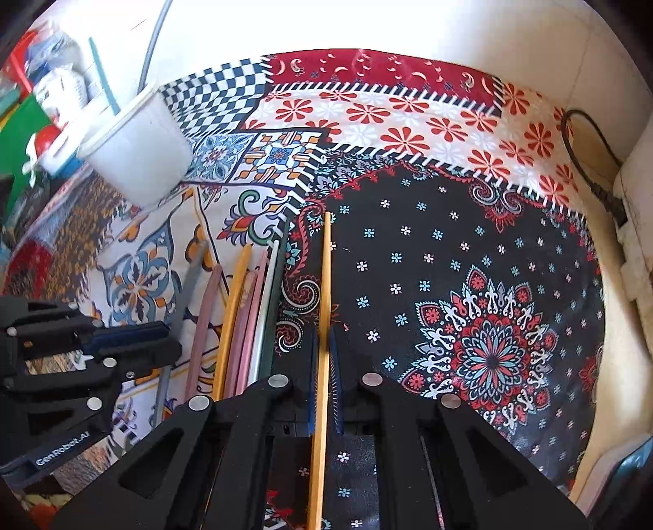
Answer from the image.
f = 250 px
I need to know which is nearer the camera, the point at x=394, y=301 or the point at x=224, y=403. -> the point at x=224, y=403
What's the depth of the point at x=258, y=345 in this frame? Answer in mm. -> 127 mm
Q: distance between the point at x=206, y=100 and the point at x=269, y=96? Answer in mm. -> 107 mm
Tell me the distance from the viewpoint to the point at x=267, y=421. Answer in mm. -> 61 mm
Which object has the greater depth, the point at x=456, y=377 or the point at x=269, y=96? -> the point at x=269, y=96
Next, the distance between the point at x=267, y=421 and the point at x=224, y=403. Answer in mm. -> 17 mm
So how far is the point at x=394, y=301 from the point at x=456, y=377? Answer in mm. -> 54 mm
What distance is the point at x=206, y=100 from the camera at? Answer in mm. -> 262 mm
